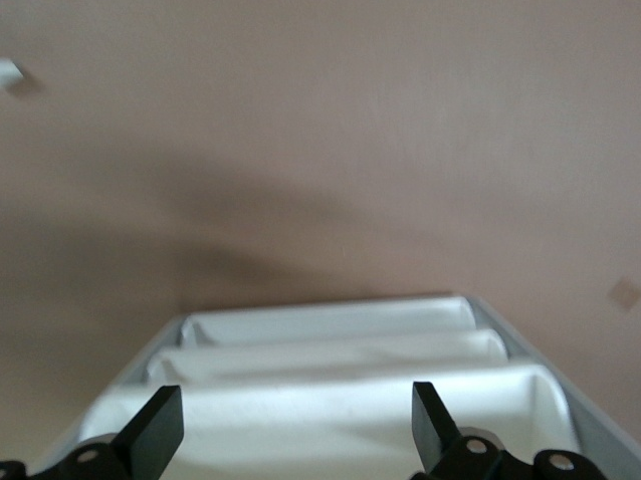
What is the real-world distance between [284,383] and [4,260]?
1.008ft

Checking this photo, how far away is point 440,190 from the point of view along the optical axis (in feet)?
1.09

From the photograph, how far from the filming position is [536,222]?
0.34 metres

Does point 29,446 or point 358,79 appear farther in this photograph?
point 29,446

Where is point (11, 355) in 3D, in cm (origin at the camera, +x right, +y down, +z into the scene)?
(-30.0, 11.3, 37.7)

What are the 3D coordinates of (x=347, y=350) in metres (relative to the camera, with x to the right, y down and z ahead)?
(0.018, 0.077, 0.268)

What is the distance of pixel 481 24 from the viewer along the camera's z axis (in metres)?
0.30

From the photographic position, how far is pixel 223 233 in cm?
34.5

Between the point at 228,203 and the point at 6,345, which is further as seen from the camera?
the point at 6,345

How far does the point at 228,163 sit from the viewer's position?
33.0cm

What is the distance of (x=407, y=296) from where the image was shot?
0.36 metres

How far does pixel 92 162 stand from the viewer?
1.084ft

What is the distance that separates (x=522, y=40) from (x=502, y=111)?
0.178 ft

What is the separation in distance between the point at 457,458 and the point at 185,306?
0.31 meters

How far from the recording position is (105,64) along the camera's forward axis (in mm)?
311

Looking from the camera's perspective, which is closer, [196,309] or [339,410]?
[339,410]

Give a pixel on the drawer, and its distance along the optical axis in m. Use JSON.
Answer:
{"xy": [331, 417], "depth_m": 0.215}

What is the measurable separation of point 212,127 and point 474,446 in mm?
296
